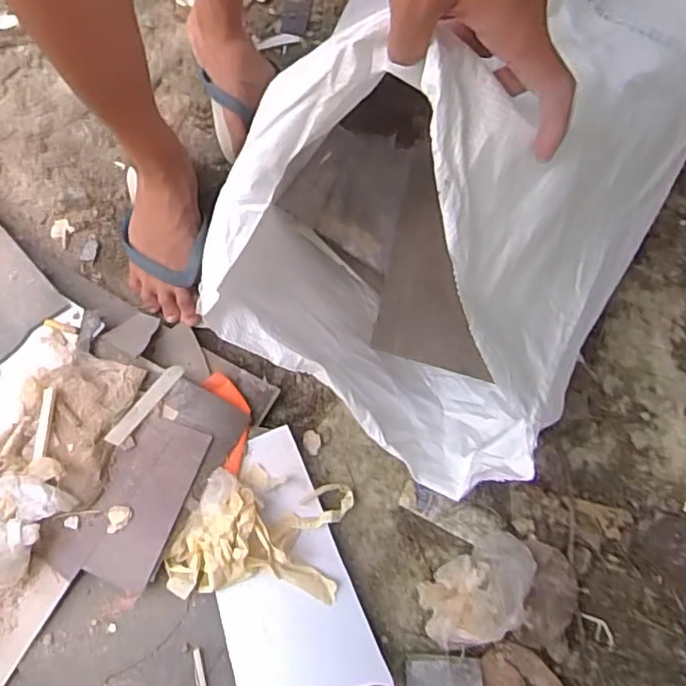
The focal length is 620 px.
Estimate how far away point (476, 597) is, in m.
0.535
